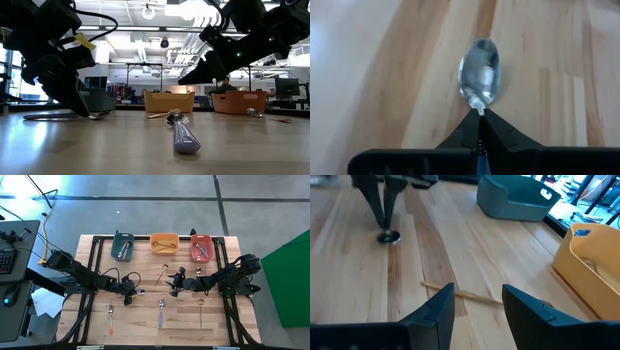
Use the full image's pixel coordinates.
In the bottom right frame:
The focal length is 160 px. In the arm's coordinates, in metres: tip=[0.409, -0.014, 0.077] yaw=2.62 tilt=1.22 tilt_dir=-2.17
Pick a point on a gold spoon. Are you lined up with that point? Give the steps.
Gold spoon: at (464, 294)
Where the gripper would land if lowered vertically: (460, 341)
Error right in the picture: about 0.003 m
Error up in the picture: about 0.059 m
Picture right, in the arm's axes = (cos(yaw), sin(yaw)) = (cos(2.62), sin(2.62)) = (-0.867, 0.498)
Picture up, in the arm's axes = (-sin(yaw), cos(yaw)) = (-0.498, -0.867)
Move = error right * picture right + error up * picture up = 0.003 * (-0.867, 0.498) + 0.059 * (-0.498, -0.867) = (-0.032, -0.050) m
Target = tip + move = (0.409, -0.014) + (-0.032, -0.050) = (0.377, -0.064) m
Distance to move = sqrt((-0.032)^2 + (-0.050)^2) = 0.059 m
Lined up (within 0.02 m)? 0.059 >= 0.02, so no
